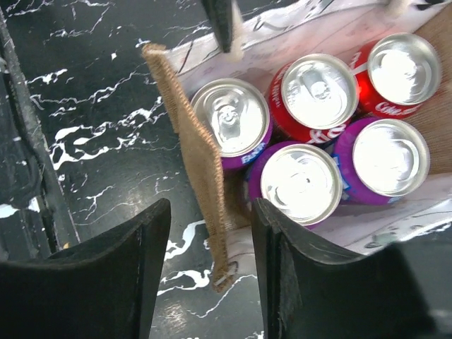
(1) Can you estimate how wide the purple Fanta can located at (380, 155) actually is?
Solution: 6.4 centimeters
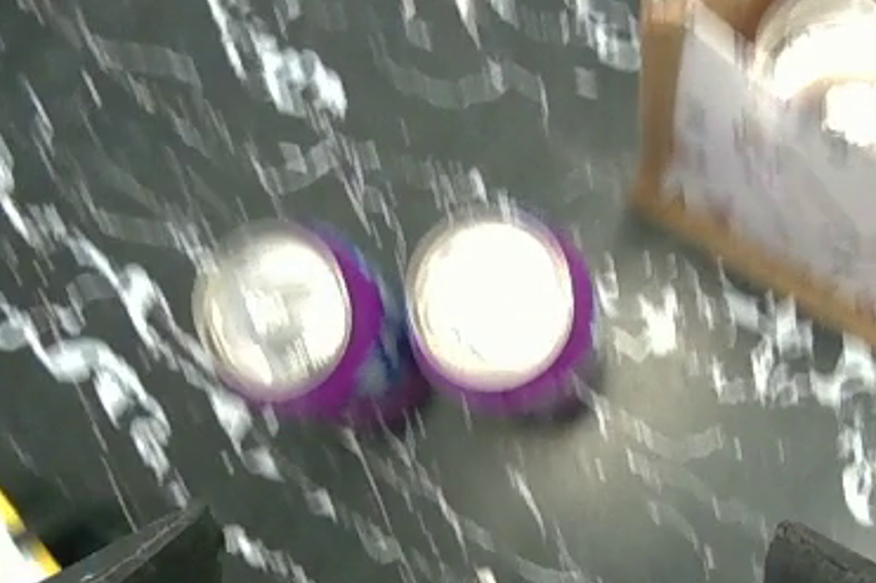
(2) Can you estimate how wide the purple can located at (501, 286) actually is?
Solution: 6.2 centimeters
